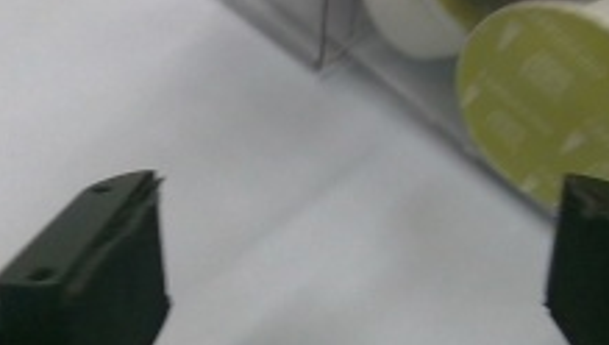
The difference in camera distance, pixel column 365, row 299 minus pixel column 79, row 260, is 7.2 centimetres.
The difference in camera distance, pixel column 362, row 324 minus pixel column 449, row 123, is -2.8 centimetres.
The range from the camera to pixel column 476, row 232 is 15.8 centimetres.
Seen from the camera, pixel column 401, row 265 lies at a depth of 15.2 centimetres.
